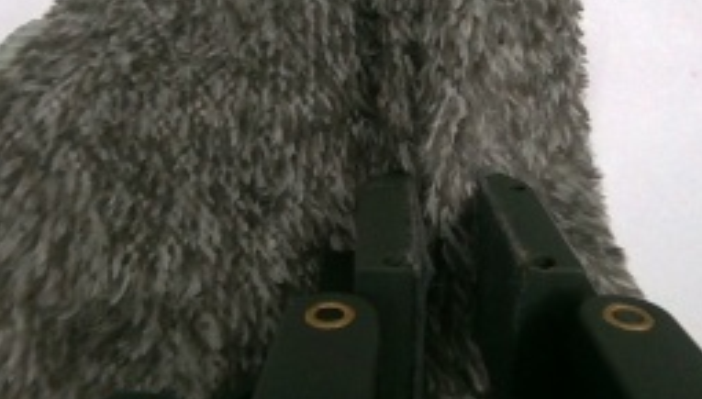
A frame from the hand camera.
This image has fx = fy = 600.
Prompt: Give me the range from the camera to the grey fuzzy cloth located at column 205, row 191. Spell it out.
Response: eleven centimetres

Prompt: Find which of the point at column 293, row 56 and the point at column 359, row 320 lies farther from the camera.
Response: the point at column 293, row 56

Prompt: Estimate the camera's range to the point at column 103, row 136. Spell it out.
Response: eleven centimetres

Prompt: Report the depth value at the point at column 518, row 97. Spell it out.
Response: eleven centimetres

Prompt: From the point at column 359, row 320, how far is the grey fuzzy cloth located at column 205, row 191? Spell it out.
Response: five centimetres

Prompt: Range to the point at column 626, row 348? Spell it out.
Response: six centimetres

